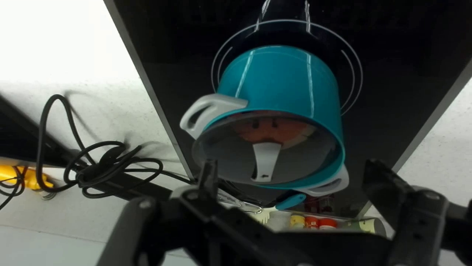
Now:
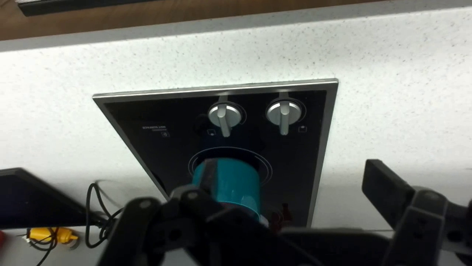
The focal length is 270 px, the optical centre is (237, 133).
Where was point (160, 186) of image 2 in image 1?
[163, 113]
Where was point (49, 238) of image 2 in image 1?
[14, 181]
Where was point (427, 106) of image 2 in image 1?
out of view
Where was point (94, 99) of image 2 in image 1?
out of view
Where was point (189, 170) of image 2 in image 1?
[213, 80]
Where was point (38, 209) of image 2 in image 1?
out of view
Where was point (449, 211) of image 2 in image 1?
on the gripper
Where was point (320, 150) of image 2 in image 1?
out of view
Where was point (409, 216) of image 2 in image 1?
on the gripper
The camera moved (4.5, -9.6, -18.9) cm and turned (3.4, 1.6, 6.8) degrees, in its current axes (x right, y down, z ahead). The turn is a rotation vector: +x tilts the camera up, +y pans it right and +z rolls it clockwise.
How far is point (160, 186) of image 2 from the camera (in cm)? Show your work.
In image 1: (163, 113)
Lens distortion: small
Without the rotation = (163, 113) rotated by (-3.4, -1.6, -6.8) degrees = (154, 138)
Disparity in y = 138 - 186 = -48 px
Pixels from centre = 138 - 133 = 5 px
Depth = (focal length * move down - pixels from centre * move ahead) / disparity = (270 * (-9.6) - 5 * (-18.9)) / (-48) = (-2592 - (-94.5)) / (-48) = -2497.5 / (-48) = 52.0 cm
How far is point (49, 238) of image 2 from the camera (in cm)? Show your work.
In image 1: (14, 181)
Lens distortion: small
Without the rotation = (14, 181) rotated by (-3.4, -1.6, -6.8) degrees = (6, 227)
Disparity in x = 6 - 49 = -43 px
Pixels from centre = 6 - 237 = -231 px
Depth = (focal length * move right - pixels from centre * move ahead) / disparity = (270 * 4.5 - (-231) * (-18.9)) / (-43) = (1215 - 4365.9) / (-43) = -3150.9 / (-43) = 73.3 cm
